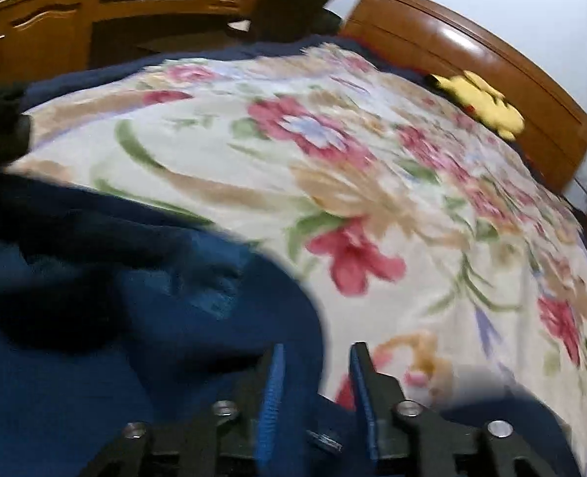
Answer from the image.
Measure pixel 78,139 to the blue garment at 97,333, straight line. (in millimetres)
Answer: 235 millimetres
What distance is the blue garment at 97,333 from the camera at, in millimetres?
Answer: 156 millimetres
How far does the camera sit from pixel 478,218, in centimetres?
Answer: 44.6 centimetres
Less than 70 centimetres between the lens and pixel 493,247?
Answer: yep
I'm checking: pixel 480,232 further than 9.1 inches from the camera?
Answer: yep
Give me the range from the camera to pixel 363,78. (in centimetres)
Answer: 102.9 centimetres
